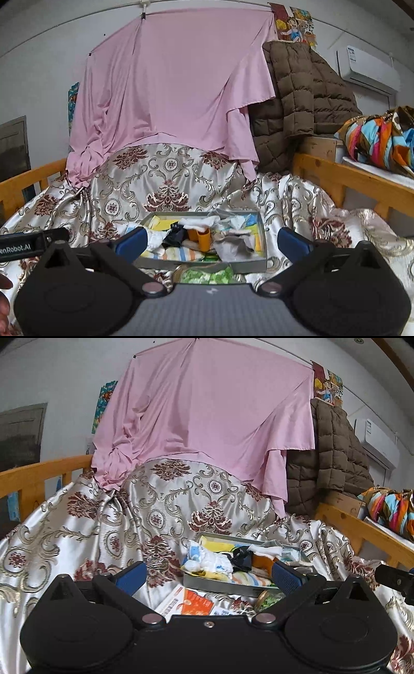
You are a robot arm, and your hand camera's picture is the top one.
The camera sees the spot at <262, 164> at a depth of 84.7 cm.
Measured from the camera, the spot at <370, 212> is 35.7 cm away.
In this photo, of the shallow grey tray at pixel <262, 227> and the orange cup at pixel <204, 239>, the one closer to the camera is the orange cup.
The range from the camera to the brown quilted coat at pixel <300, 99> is 66.9 cm.
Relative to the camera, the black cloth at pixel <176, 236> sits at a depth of 45.9 cm.
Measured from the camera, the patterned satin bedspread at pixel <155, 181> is 72.1 cm away.
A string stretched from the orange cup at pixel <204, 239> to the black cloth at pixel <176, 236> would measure 8.2 cm.
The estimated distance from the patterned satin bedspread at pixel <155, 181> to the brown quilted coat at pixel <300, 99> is 61.5 cm.
